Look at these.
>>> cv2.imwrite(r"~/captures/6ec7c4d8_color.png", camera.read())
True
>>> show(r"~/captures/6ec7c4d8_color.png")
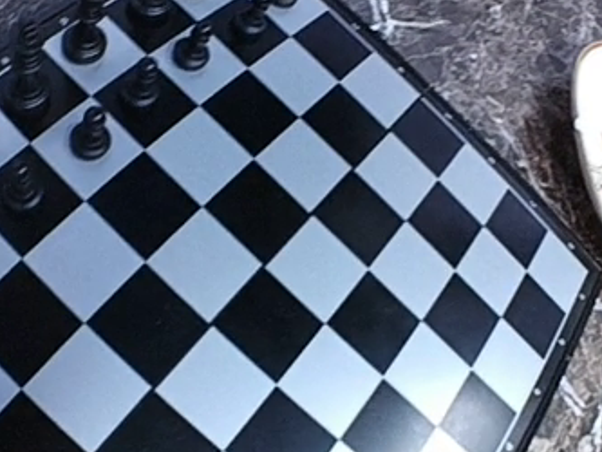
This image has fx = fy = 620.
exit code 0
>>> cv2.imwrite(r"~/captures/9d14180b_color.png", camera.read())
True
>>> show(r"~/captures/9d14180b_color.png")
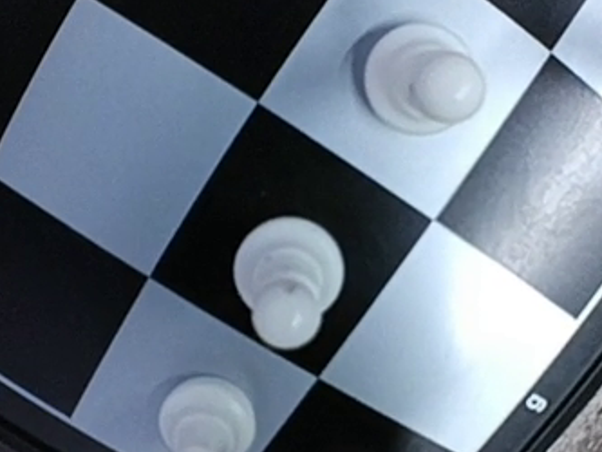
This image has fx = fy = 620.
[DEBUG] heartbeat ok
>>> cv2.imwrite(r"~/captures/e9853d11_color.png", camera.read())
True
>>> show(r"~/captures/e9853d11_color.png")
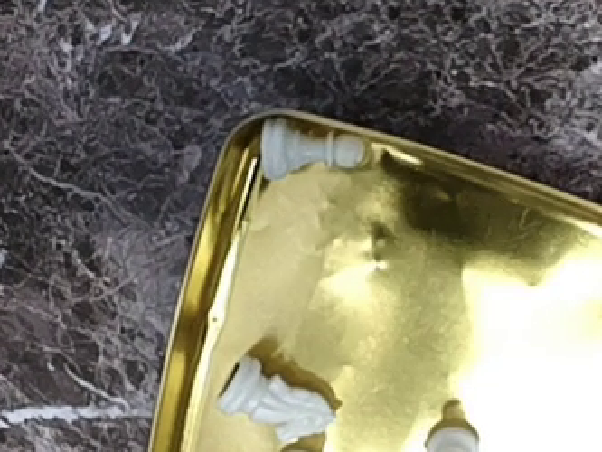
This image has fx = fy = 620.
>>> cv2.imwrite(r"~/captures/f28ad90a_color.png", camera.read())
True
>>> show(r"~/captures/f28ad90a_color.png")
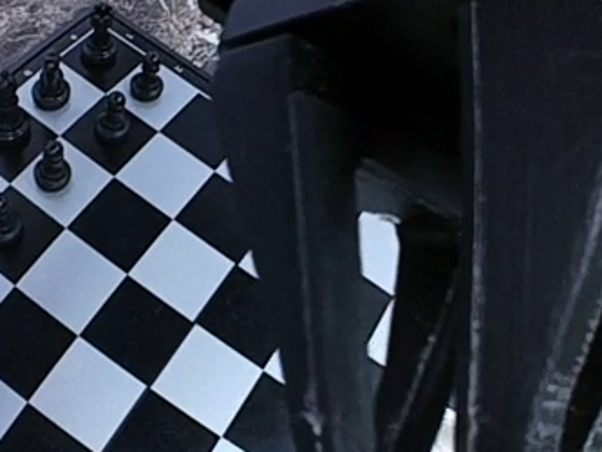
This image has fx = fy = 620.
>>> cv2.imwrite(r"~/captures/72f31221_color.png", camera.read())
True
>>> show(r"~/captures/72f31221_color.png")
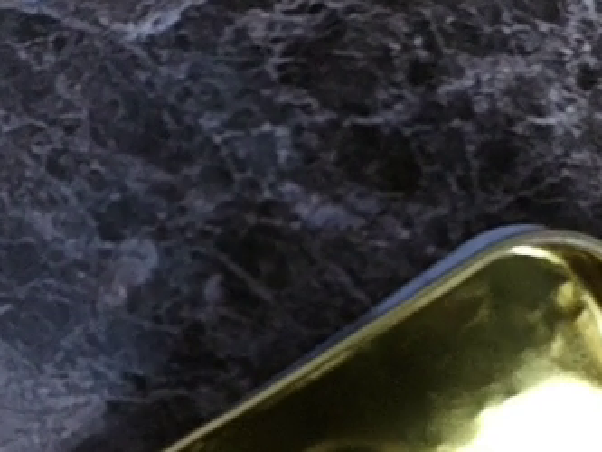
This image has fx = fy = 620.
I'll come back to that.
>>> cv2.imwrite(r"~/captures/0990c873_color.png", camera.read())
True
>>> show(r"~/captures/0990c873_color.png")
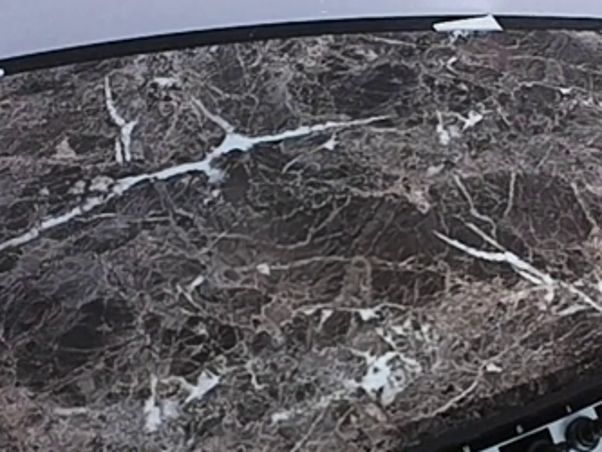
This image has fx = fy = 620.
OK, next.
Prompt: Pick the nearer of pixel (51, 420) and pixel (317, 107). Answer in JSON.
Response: {"value": "pixel (51, 420)"}

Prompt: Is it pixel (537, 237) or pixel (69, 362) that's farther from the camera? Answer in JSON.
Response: {"value": "pixel (537, 237)"}

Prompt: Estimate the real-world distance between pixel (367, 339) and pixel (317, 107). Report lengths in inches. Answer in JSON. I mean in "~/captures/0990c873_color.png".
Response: {"value_in": 6.1}

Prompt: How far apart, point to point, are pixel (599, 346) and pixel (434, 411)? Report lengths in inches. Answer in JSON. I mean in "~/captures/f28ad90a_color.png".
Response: {"value_in": 1.2}

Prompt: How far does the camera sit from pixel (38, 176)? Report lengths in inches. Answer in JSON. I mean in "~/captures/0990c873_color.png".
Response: {"value_in": 13.6}

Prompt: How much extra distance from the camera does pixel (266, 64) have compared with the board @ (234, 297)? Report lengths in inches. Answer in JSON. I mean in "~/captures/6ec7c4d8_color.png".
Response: {"value_in": 1.8}

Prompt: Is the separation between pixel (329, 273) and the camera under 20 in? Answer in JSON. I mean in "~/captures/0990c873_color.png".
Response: {"value": true}

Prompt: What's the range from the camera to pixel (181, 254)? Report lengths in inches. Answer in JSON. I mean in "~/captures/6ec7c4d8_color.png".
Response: {"value_in": 8.8}

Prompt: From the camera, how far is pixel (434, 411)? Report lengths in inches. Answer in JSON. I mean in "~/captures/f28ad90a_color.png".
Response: {"value_in": 3.9}

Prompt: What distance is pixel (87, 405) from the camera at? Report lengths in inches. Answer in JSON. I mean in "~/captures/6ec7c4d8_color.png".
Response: {"value_in": 7.6}

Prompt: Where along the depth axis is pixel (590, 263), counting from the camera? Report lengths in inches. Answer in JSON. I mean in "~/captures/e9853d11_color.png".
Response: {"value_in": 5.7}

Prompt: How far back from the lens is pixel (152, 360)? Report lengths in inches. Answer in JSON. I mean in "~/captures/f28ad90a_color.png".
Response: {"value_in": 8.8}

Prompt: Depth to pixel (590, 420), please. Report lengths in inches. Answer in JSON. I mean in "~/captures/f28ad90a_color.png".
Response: {"value_in": 3.1}

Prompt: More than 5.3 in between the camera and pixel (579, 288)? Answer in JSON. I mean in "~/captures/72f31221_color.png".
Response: {"value": false}

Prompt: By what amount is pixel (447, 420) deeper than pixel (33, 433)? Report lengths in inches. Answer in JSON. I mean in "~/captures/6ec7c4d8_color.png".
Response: {"value_in": 2.3}

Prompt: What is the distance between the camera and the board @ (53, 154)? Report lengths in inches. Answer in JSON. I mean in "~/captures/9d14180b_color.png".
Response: {"value_in": 3.5}

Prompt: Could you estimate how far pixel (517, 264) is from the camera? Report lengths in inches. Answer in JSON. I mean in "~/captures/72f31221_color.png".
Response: {"value_in": 3.2}

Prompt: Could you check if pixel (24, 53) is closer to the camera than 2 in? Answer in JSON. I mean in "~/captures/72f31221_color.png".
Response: {"value": false}

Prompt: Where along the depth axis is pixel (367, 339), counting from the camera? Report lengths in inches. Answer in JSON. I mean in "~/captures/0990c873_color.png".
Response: {"value_in": 12.7}

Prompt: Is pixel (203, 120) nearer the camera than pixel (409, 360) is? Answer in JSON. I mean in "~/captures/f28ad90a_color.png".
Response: {"value": false}

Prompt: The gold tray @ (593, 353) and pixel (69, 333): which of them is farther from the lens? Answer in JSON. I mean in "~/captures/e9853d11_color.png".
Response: {"value": "pixel (69, 333)"}

